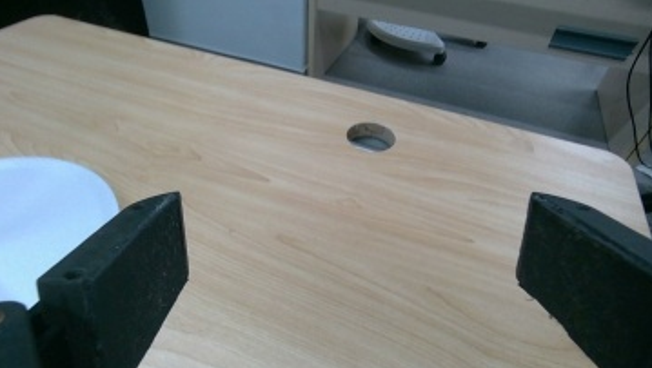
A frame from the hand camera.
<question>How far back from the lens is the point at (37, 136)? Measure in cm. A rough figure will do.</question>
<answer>38 centimetres</answer>
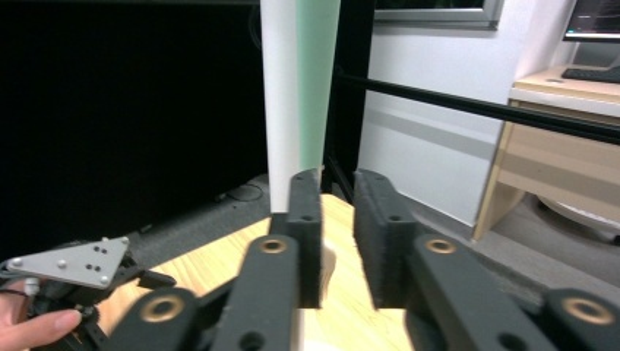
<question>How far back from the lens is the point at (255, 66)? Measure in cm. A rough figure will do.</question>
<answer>158 centimetres</answer>
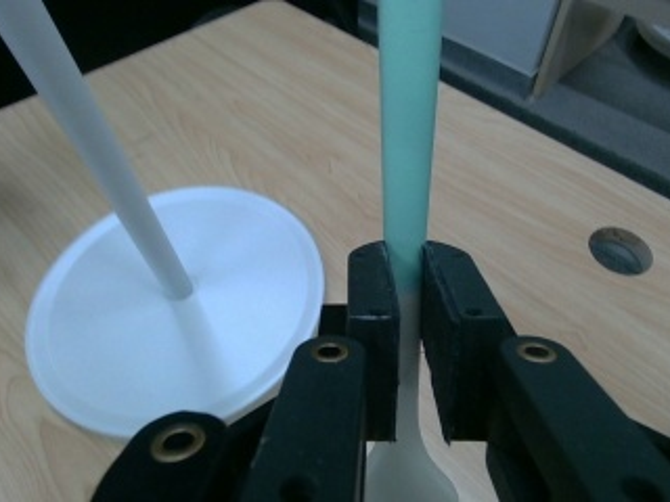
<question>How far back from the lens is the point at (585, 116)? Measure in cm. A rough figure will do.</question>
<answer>137 centimetres</answer>
